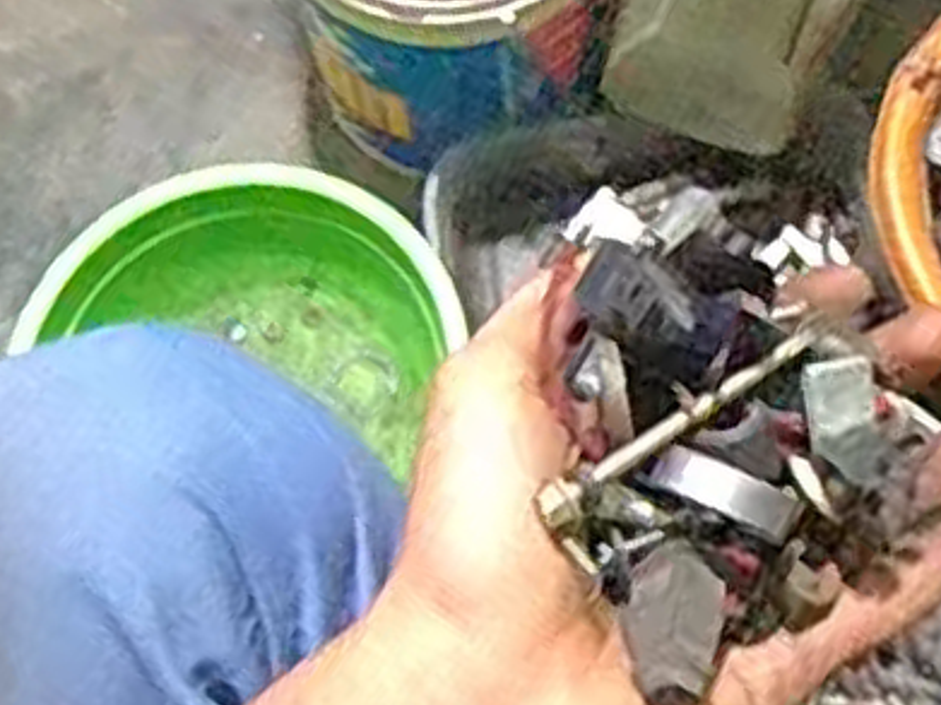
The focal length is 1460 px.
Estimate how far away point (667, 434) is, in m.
0.313
